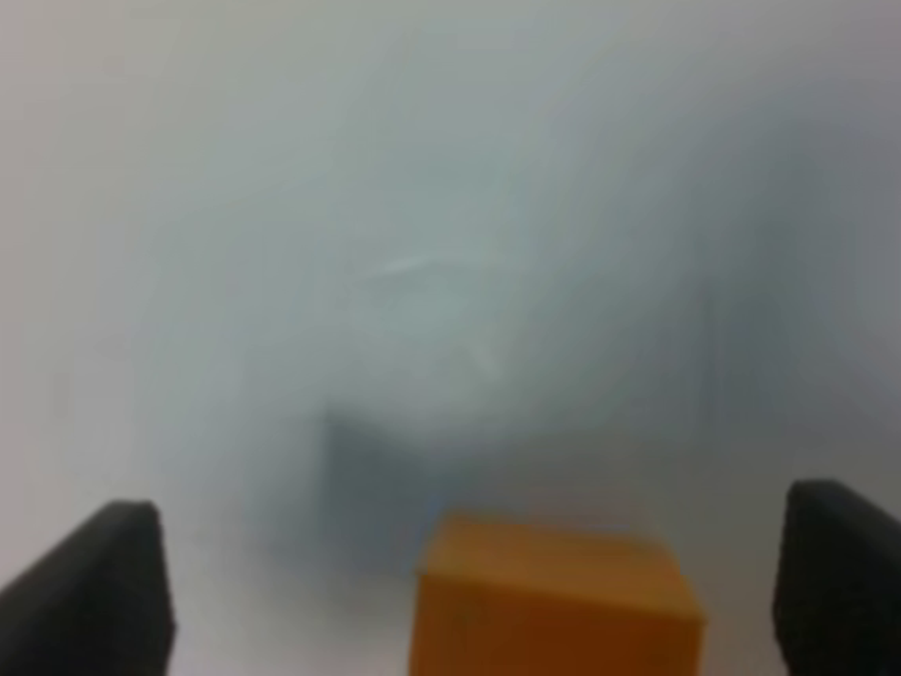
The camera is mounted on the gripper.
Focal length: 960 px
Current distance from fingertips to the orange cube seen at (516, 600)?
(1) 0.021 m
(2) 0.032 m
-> (1)
